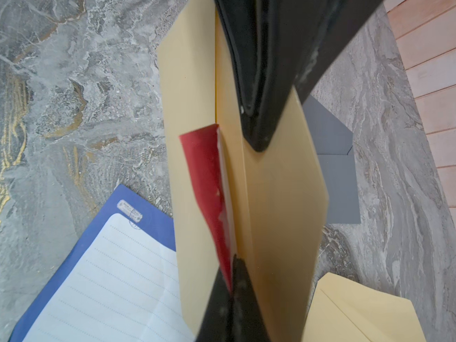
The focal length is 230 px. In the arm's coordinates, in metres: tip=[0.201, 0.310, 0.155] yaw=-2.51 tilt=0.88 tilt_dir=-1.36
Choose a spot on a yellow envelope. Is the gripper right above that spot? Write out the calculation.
Yellow envelope: at (356, 317)
Spot straight below the gripper: (166, 244)
Error right in the image ≈ 0.250 m
Error up in the image ≈ -0.089 m
Image right, in the arm's axes = (cos(yaw), sin(yaw)) = (cos(-2.51), sin(-2.51)) = (-0.807, -0.590)
Image up, in the arm's axes = (-sin(yaw), cos(yaw)) = (0.590, -0.807)
Move = error right · image right + error up · image up = 0.250 · (-0.807, -0.590) + (-0.089) · (0.590, -0.807) = (-0.254, -0.076) m
Goal = tip + move = (0.201, 0.310) + (-0.254, -0.076) = (-0.053, 0.234) m
Length of the move = √((-0.254)² + (-0.076)²) = 0.265 m
Lined up (within 0.02 m)? 0.265 ≥ 0.02, so no
